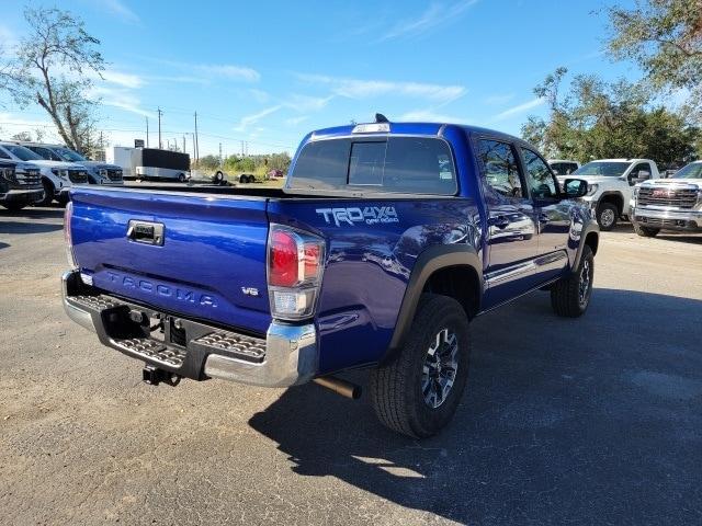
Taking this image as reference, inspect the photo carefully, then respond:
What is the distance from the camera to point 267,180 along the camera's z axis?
5384 cm

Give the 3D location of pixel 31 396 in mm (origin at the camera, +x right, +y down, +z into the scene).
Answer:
(-2183, 910, 3652)

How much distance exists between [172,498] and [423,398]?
4.66 ft

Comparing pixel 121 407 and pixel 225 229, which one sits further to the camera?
pixel 121 407

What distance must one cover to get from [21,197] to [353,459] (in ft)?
47.0

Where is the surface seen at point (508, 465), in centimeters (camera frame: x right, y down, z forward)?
(87, 112, 296)

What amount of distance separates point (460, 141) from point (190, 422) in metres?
2.63

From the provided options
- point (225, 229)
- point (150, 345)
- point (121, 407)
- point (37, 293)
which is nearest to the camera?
point (225, 229)

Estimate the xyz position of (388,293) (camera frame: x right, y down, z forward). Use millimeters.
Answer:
(195, 155, 2756)

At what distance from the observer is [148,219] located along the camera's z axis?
2.76 metres

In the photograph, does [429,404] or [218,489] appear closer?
[218,489]

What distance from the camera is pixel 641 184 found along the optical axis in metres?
13.9

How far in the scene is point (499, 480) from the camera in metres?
2.82

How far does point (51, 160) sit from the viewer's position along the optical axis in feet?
57.2

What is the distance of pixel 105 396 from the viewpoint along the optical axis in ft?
12.1

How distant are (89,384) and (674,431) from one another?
13.0 feet

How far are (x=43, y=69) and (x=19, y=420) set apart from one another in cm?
3313

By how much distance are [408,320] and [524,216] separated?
79.5 inches

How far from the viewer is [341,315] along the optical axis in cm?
252

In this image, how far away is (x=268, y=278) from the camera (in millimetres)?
2340

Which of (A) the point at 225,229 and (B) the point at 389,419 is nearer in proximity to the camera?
(A) the point at 225,229

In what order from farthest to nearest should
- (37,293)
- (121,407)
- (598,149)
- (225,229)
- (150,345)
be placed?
(598,149)
(37,293)
(121,407)
(150,345)
(225,229)

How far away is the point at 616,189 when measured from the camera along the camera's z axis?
15.6 meters
